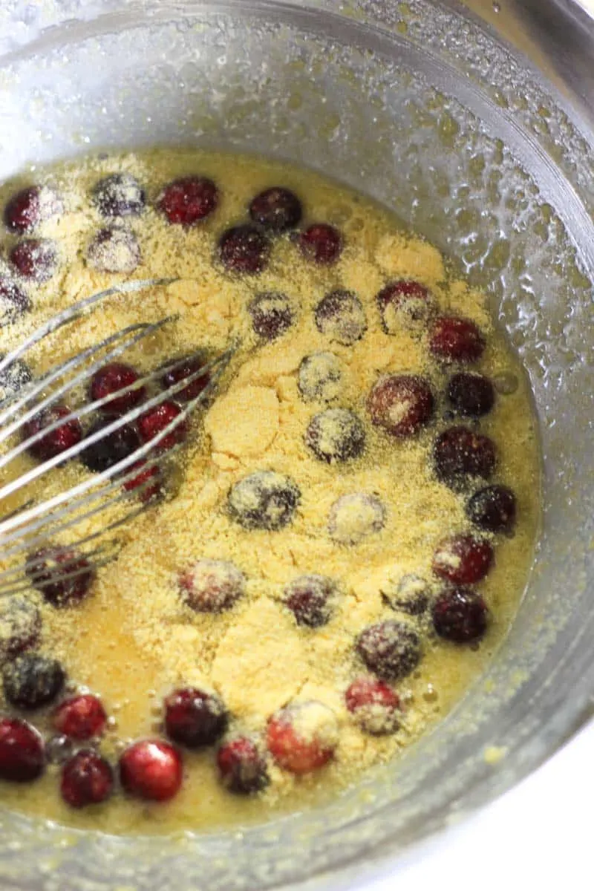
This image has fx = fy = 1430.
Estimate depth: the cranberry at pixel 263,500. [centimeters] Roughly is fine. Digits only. 32
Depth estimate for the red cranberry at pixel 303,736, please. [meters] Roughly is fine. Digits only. 0.30
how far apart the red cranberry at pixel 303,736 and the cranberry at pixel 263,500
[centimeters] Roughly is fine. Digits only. 5
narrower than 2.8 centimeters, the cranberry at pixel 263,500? Yes
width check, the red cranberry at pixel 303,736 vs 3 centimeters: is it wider No
